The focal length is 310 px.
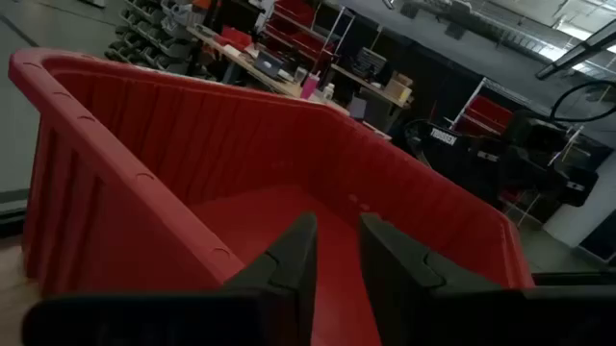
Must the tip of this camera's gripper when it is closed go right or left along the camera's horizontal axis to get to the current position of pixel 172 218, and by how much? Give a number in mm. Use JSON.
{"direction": "left", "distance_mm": 83}

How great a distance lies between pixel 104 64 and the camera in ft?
0.93

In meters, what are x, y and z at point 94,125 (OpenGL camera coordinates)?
(-0.141, 0.033, -0.202)

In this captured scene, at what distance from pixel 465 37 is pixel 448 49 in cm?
27.0

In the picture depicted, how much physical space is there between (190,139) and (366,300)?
0.36 m

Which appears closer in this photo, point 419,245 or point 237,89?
point 419,245

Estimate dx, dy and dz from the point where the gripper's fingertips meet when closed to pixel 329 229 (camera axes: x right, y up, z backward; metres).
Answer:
(0.029, -0.089, -0.525)

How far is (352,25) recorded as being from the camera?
4.94 meters

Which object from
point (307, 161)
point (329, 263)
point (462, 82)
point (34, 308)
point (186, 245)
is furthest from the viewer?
point (462, 82)

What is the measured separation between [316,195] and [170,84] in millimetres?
437

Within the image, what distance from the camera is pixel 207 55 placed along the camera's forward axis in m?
2.99

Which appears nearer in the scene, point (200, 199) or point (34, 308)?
point (34, 308)

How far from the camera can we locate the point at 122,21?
297.9 cm

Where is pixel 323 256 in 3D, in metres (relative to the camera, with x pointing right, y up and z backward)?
(0.024, -0.140, -0.546)

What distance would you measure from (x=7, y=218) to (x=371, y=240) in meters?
0.40

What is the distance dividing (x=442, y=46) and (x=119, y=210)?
17.200 ft

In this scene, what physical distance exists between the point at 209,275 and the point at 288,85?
2.35 metres

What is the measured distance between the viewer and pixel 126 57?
115.55 inches

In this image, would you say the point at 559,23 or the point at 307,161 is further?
the point at 559,23

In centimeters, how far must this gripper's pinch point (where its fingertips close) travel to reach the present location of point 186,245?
8.7

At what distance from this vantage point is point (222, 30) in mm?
2727

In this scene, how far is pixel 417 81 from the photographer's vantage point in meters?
4.66

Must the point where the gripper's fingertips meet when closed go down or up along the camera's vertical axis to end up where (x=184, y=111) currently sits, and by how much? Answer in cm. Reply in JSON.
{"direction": "up", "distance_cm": 9.8}

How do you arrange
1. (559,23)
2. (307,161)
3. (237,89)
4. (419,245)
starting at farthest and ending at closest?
(559,23)
(307,161)
(237,89)
(419,245)

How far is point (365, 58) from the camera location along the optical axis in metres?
4.47

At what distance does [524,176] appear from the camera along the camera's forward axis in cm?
49.4

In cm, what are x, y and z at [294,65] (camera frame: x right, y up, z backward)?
(-13.5, 92.4, -260.0)
